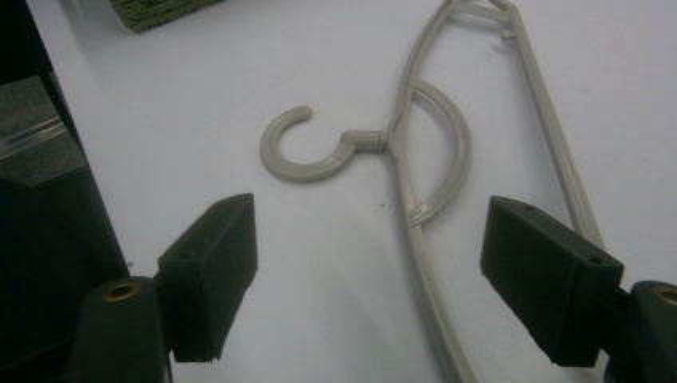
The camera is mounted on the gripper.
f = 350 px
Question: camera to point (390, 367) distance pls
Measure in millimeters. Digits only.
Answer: 162

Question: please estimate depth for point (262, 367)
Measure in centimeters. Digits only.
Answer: 16.4

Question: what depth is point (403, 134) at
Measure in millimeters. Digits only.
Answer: 235

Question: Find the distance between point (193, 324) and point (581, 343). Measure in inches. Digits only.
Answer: 3.2

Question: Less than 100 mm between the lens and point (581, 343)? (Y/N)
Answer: Y

